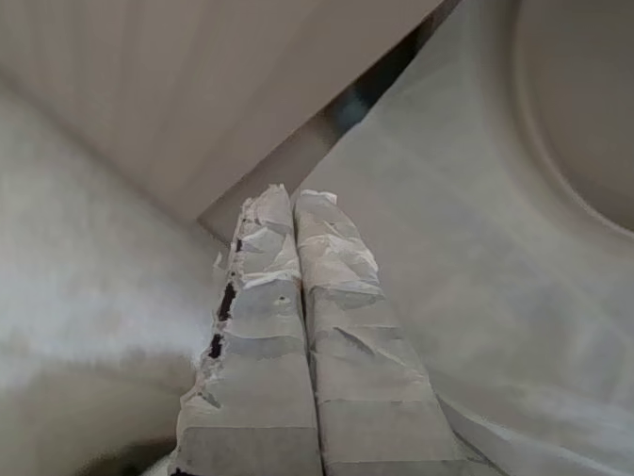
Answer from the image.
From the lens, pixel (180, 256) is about 76.3cm away.
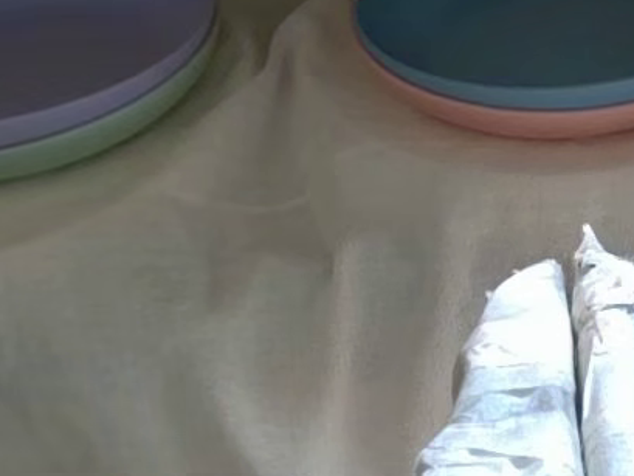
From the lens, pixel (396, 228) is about 41.2cm away.
